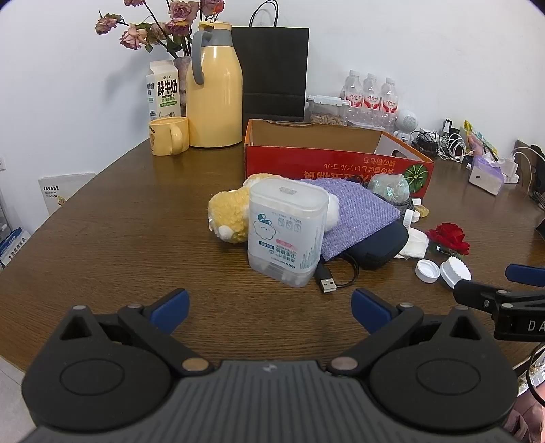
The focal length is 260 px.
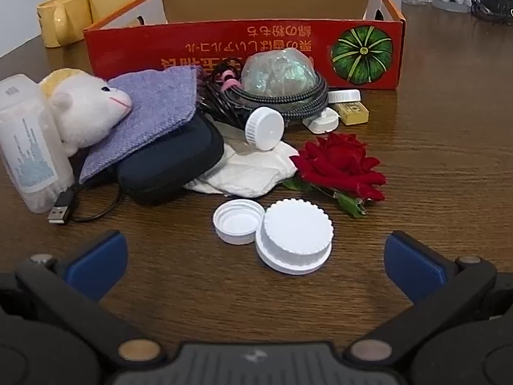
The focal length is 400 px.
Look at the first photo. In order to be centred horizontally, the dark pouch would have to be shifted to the left.
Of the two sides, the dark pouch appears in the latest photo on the left.
